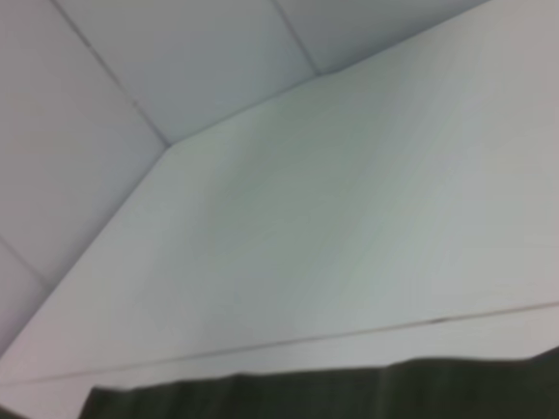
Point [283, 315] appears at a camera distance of 0.524 m.
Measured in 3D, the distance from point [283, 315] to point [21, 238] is 0.614 m.
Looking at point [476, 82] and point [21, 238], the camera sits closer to point [476, 82].
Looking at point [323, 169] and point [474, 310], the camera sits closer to point [474, 310].
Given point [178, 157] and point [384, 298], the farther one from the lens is point [178, 157].
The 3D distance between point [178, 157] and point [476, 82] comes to 0.602 m.
